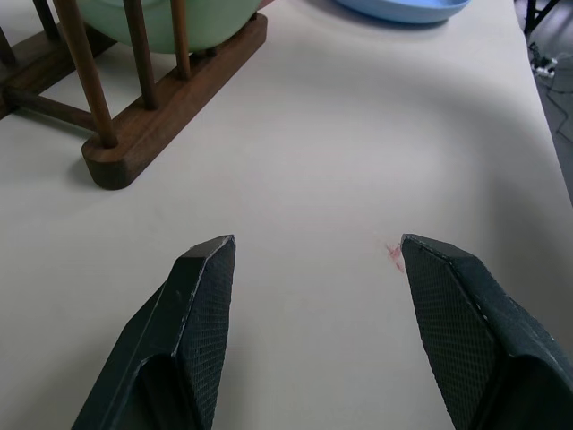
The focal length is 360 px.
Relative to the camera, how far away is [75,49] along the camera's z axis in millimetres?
154

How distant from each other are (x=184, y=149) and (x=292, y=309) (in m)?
0.125

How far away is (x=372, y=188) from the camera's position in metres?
0.222

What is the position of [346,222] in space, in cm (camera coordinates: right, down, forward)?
(3.4, 0.4, 20.2)

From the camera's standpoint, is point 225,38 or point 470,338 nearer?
point 470,338

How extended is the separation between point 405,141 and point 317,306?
15.3 cm

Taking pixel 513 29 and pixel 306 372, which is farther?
pixel 513 29

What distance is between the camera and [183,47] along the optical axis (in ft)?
0.723

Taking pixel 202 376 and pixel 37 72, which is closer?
pixel 202 376

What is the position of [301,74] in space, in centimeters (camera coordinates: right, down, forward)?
(1.2, -12.1, 29.8)

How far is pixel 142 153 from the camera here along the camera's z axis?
0.660 ft

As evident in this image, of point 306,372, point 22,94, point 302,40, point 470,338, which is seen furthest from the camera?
point 302,40

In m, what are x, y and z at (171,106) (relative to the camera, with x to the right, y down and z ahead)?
(-0.074, -0.070, 0.223)

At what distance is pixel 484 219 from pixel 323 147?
0.371 feet

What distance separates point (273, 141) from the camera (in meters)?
0.238

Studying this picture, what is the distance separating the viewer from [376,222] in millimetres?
205

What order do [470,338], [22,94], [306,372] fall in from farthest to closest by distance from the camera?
[22,94]
[306,372]
[470,338]

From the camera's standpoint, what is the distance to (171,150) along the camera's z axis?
0.220 m

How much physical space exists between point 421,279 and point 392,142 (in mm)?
181

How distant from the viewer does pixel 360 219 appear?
20.5 centimetres

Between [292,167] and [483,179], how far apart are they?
13.6cm

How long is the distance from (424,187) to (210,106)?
16.0 cm

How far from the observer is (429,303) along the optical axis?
8.6cm
